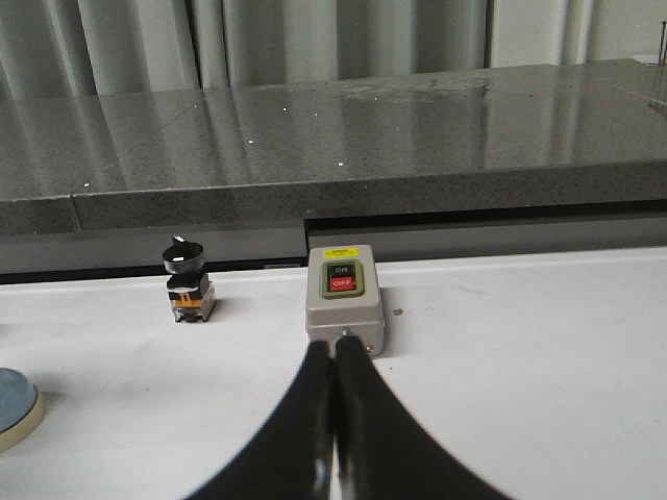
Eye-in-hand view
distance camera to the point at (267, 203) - 501 mm.
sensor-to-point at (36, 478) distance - 321 mm.
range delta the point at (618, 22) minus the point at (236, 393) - 629 mm.
